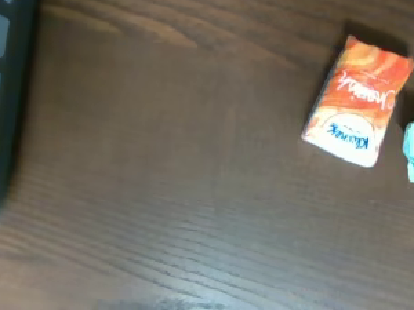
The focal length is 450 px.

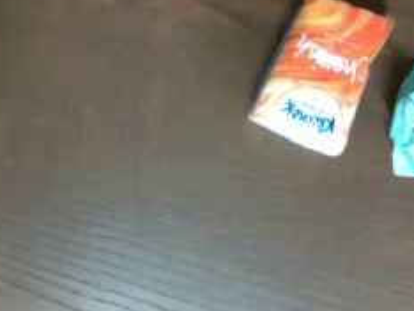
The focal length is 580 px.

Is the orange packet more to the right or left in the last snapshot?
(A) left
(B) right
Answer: B
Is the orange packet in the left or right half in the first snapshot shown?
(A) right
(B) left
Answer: A
